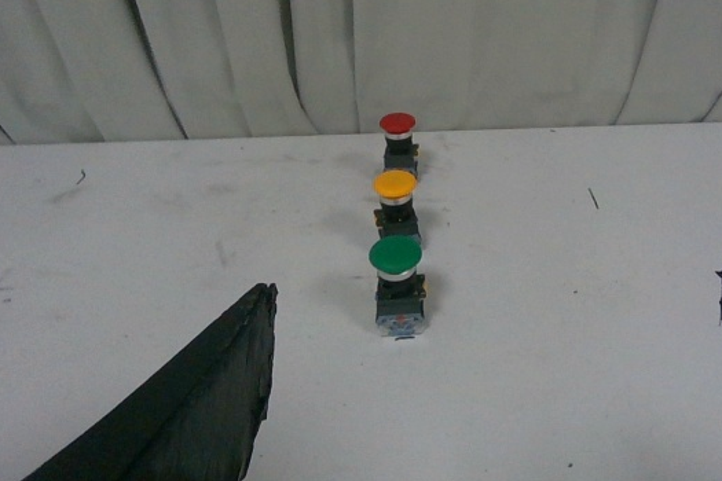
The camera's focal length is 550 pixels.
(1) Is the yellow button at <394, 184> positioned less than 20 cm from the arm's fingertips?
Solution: no
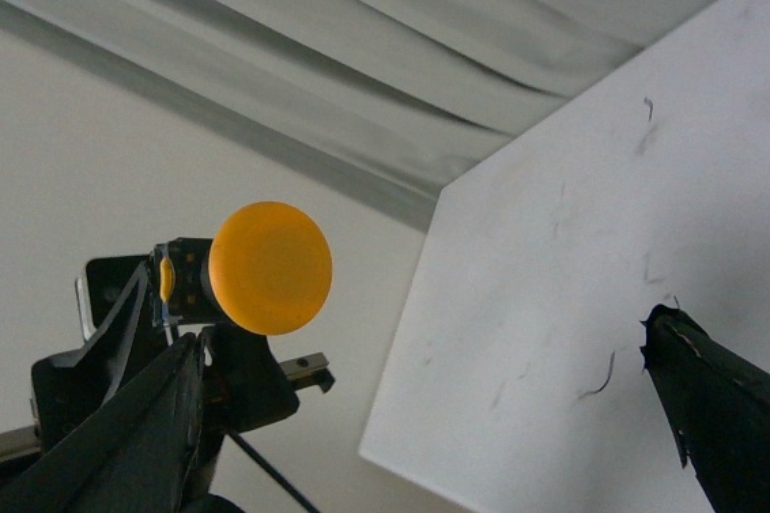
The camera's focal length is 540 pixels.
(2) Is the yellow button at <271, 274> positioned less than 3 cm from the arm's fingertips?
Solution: no
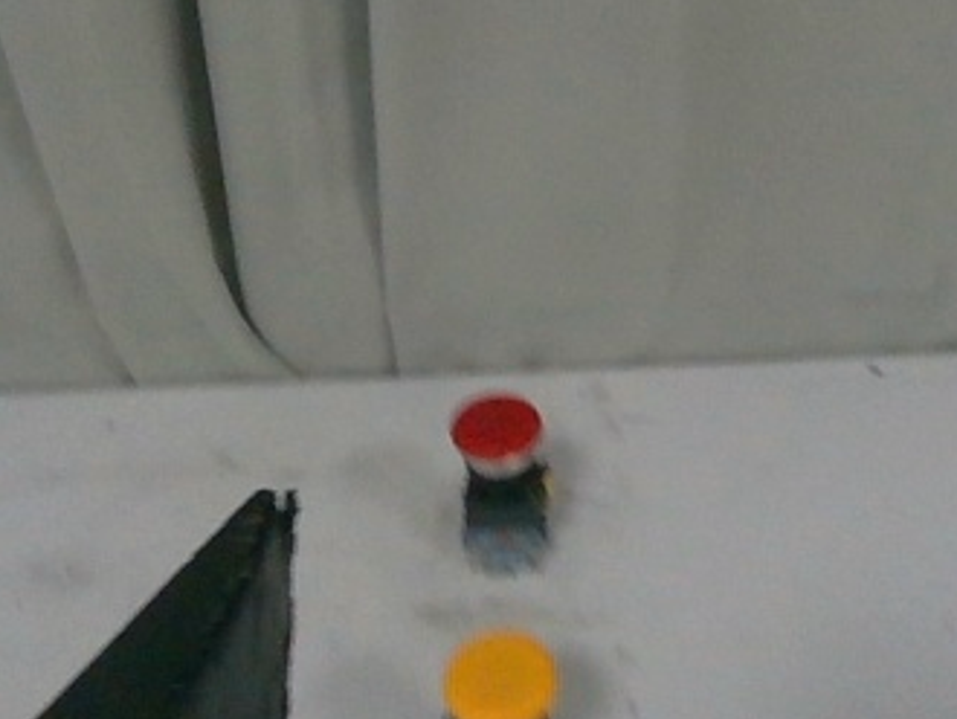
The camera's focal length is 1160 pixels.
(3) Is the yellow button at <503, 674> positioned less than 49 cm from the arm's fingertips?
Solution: yes
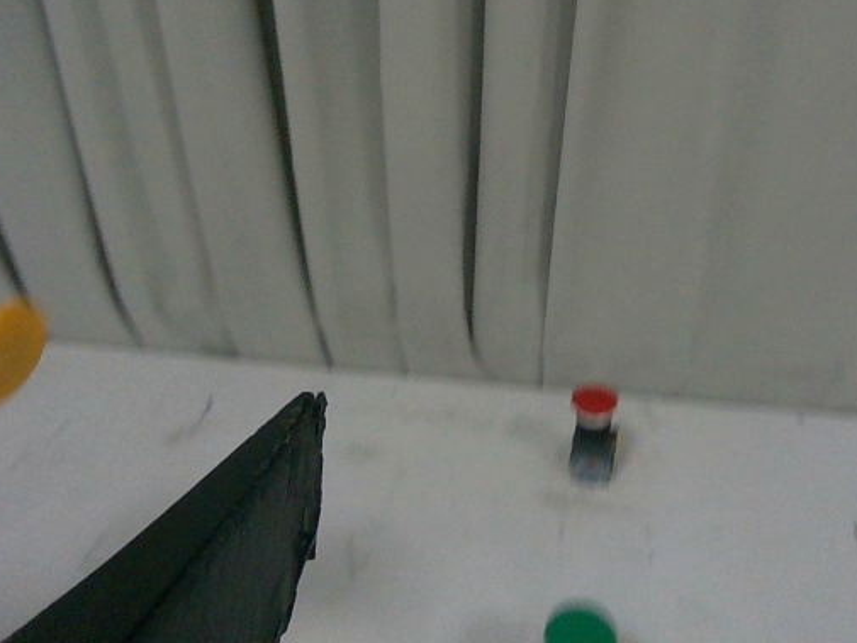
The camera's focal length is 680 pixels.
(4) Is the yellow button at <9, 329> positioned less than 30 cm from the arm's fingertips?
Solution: yes
